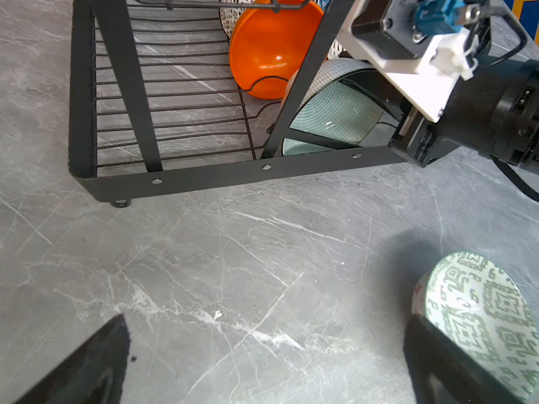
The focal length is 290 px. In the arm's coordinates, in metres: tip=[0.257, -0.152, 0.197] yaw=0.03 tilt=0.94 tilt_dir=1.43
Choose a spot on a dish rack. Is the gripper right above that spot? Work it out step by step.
Dish rack: at (224, 175)
Going straight down, the gripper lands at: (217, 323)
Error right in the picture ≈ -0.006 m, ignoring height (the point only appears right of the landing spot because of the viewpoint)
Error up in the picture ≈ 0.117 m
Picture right, in the arm's axes = (cos(yaw), sin(yaw)) = (cos(0.03), sin(0.03)) = (1.000, 0.030)
Picture up, in the arm's axes = (-sin(yaw), cos(yaw)) = (-0.030, 1.000)
Move = error right × picture right + error up × picture up = -0.006 × (1.000, 0.030) + 0.117 × (-0.030, 1.000) = (-0.010, 0.117) m
Target = tip + move = (0.257, -0.152) + (-0.010, 0.117) = (0.247, -0.035) m
Length of the move = √((-0.010)² + 0.117²) = 0.117 m
Lined up (within 0.02 m)? 0.117 ≥ 0.02, so no
